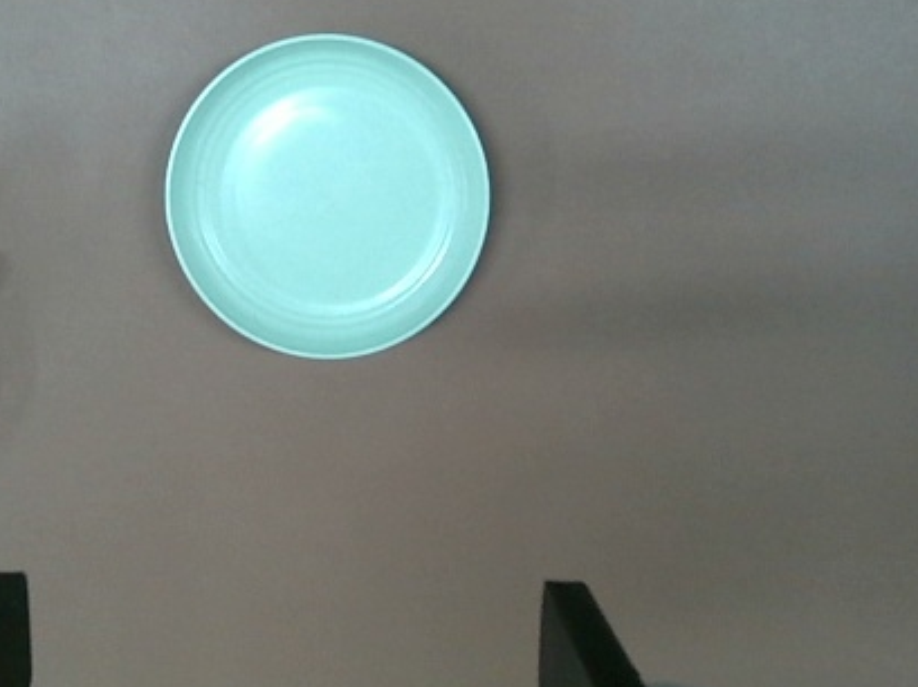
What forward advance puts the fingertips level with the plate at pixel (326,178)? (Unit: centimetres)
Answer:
40 cm
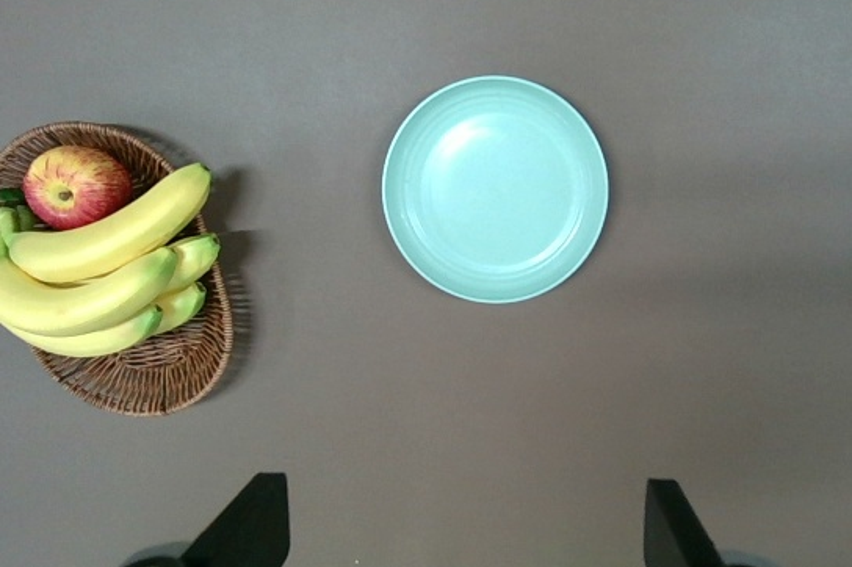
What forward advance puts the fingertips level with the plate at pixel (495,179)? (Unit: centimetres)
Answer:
40 cm
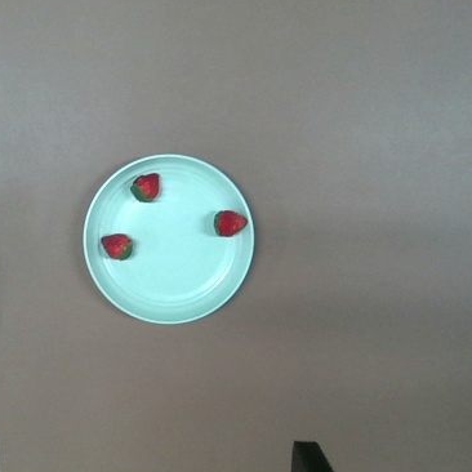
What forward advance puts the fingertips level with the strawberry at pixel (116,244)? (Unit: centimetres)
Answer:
42 cm
